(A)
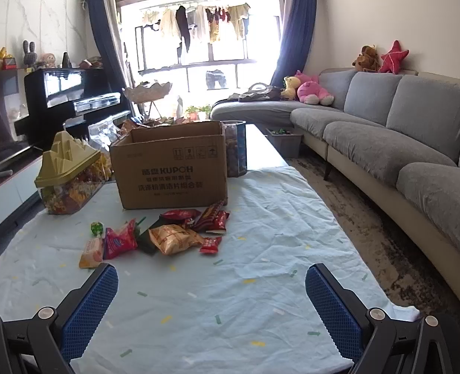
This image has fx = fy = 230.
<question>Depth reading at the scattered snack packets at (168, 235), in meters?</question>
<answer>The camera is 0.326 m from the scattered snack packets at (168, 235).</answer>
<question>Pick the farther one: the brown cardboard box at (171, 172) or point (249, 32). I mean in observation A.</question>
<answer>I think point (249, 32).</answer>
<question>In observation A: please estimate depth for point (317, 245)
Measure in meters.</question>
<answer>I'd say 0.339 m.</answer>
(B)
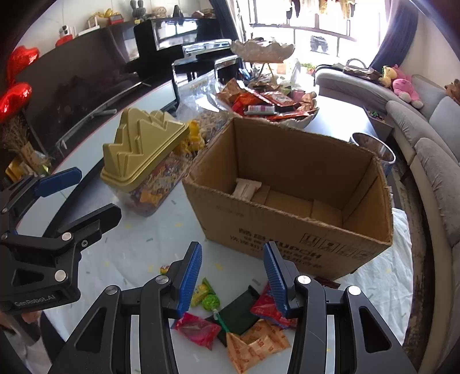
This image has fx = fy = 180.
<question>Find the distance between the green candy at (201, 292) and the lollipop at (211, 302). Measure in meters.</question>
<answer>Looks like 0.023 m.</answer>
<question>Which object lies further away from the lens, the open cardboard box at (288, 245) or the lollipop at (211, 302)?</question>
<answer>The more distant is the lollipop.</answer>
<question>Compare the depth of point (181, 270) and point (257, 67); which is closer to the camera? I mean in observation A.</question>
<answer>Point (181, 270), it seems.</answer>
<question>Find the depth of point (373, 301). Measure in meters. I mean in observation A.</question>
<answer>I'd estimate 0.225 m.</answer>
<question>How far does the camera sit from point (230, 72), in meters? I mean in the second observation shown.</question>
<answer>1.906 m.</answer>
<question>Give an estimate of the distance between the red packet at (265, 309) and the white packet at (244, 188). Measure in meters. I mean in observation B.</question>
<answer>Around 0.199 m.</answer>
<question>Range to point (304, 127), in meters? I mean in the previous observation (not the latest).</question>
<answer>Around 1.656 m.</answer>
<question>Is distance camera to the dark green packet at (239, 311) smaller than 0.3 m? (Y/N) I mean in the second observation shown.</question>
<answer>Y</answer>
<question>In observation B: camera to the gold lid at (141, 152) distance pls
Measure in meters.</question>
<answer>That's 0.284 m.</answer>
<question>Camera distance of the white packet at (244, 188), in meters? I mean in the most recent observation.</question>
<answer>It's about 0.310 m away.</answer>
